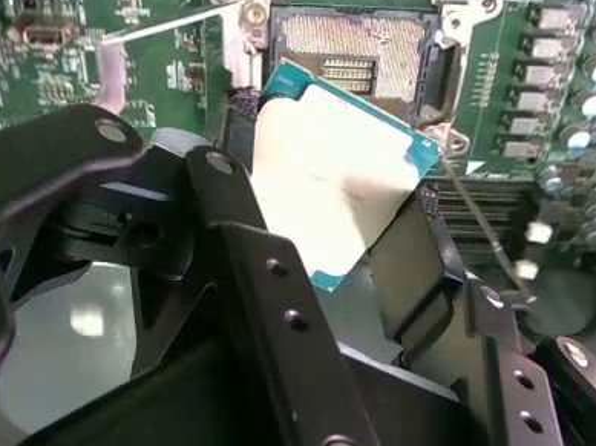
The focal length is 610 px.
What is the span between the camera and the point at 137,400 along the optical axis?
2.60 inches

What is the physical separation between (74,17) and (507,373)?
0.192 meters

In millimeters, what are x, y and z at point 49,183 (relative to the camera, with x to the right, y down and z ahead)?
(-36, -6, 86)

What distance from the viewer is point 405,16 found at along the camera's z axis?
212 mm

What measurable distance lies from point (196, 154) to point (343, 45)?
12.3 cm

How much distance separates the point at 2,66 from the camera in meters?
0.226

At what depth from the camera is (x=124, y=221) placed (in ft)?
0.342

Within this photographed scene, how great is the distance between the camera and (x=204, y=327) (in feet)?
0.298

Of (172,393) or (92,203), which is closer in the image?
(172,393)

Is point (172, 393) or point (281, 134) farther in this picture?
point (281, 134)

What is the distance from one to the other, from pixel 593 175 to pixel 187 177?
0.206m

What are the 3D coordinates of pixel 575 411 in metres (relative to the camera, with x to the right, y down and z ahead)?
(0.049, 0.033, 0.109)

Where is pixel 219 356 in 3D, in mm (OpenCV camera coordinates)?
(-10, 17, 77)

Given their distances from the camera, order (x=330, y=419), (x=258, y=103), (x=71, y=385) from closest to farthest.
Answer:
(x=330, y=419)
(x=258, y=103)
(x=71, y=385)

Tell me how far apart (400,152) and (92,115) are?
74 mm

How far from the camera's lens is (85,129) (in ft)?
0.329

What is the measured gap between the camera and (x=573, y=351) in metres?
0.118

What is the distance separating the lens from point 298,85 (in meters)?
0.138

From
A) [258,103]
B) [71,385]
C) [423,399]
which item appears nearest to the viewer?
[423,399]

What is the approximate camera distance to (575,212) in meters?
0.266

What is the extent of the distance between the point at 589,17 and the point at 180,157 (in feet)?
0.558

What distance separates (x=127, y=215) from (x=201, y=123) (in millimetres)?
142

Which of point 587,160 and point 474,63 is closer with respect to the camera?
point 474,63
